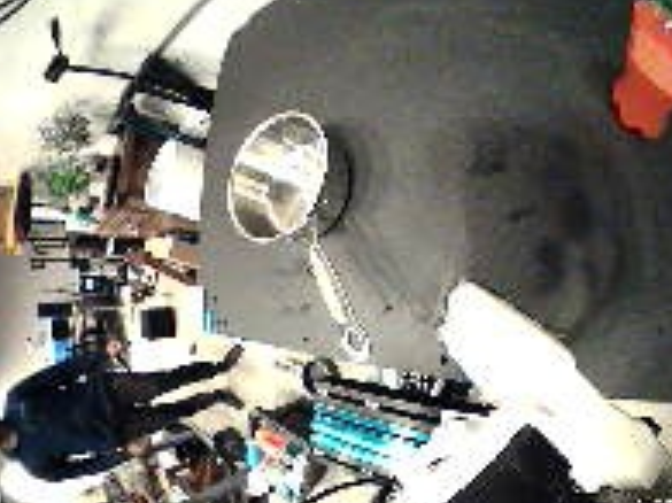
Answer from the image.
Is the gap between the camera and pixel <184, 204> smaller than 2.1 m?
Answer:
yep
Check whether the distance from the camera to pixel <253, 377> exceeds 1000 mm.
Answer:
yep
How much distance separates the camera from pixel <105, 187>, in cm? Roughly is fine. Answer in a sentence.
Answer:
The z-distance from the camera to pixel <105, 187> is 93 cm.
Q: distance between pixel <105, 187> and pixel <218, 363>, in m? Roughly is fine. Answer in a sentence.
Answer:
Between pixel <105, 187> and pixel <218, 363>, the distance is 1.46 m.
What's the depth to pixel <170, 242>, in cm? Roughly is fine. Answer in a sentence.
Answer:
The camera is separated from pixel <170, 242> by 163 cm.
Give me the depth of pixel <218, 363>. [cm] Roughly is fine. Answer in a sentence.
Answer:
Pixel <218, 363> is at a depth of 181 cm.
